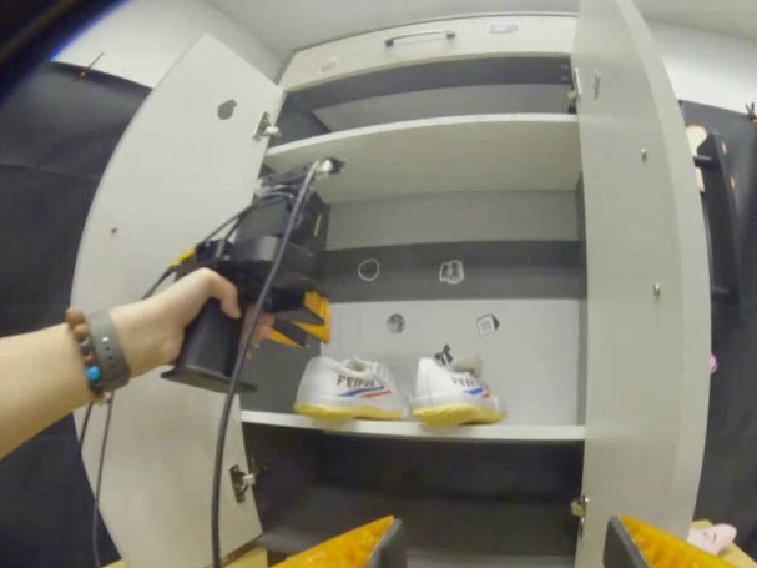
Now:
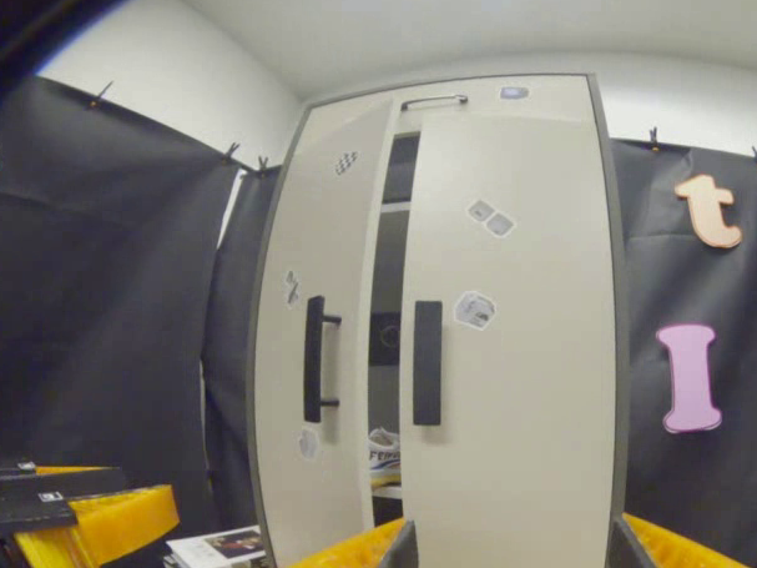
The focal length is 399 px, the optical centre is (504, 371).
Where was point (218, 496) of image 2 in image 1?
hidden
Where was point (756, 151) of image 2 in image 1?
[749, 109]
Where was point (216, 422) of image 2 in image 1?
hidden
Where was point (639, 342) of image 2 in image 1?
hidden
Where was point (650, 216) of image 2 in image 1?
hidden
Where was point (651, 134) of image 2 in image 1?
hidden
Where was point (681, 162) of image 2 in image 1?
hidden
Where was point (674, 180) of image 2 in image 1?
hidden
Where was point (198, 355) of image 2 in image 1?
hidden
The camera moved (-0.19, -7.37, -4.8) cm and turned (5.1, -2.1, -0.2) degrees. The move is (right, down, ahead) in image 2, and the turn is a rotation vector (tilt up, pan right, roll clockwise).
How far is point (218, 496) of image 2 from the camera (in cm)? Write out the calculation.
Match in image 1: hidden, so can't triangulate
Depth by eye ≈ 83.4 cm
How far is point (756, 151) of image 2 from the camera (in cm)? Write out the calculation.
Match in image 1: (749, 109)
Lens distortion: too large to triangulate
Depth by eye ≈ 103.9 cm
